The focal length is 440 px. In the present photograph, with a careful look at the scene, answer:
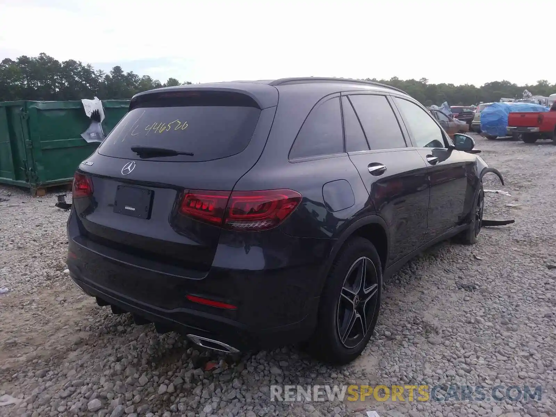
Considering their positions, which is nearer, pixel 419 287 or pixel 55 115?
pixel 419 287

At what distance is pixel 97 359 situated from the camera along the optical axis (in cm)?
290

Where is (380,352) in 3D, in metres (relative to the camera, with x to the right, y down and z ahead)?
(0.70, 0.98, 3.00)

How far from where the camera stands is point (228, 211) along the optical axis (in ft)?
6.92

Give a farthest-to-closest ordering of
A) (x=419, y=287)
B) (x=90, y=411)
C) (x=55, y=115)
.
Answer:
(x=55, y=115) → (x=419, y=287) → (x=90, y=411)

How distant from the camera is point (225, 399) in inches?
98.4

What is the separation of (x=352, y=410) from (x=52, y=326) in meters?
2.32

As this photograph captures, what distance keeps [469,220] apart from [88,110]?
7.32 metres

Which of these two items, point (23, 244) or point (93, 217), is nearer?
point (93, 217)

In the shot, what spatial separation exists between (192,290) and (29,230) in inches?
189

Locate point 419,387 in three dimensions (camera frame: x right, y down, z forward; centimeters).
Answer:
(85, 107, 263)

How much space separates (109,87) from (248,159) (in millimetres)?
28821

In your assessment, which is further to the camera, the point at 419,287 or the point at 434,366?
the point at 419,287

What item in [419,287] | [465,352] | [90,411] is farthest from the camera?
[419,287]

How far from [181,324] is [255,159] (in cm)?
92

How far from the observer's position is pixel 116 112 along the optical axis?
9.41 m

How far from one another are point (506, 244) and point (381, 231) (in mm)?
2930

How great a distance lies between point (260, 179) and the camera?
217 cm

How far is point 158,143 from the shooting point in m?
2.54

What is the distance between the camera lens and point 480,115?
20703 millimetres

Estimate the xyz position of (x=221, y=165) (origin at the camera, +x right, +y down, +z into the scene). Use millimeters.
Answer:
(-284, -216, 2223)

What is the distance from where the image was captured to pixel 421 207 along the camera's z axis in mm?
3557

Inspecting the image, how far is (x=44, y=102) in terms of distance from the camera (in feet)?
26.3
